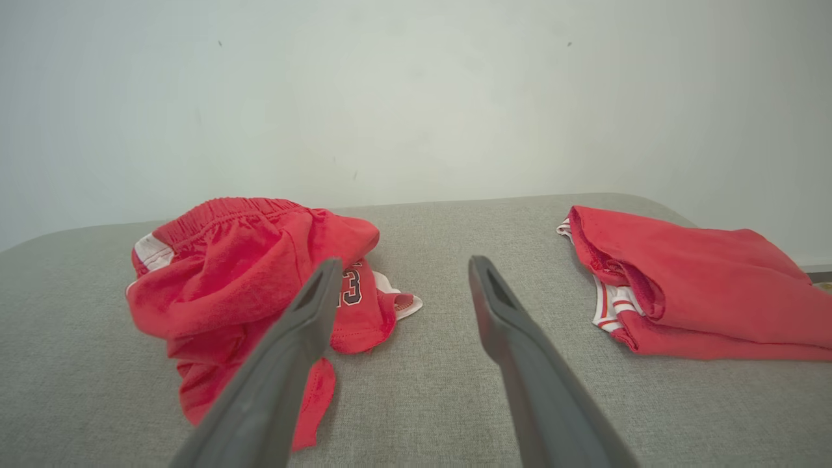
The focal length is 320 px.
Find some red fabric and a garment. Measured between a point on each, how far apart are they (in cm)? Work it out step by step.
Red fabric: pixel (732, 303), depth ≈ 22.8 cm
Garment: pixel (226, 262), depth ≈ 19.8 cm
Offset across the image ≈ 35.4 cm
Depth offset = 22.8 - 19.8 = 3.0 cm
Distance = √(offset across the image² + depth offset²) = √(35.4² + 3.0²) = 35.5 cm
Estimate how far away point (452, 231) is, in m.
0.392
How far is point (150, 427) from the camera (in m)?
0.205
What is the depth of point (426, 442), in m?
0.190
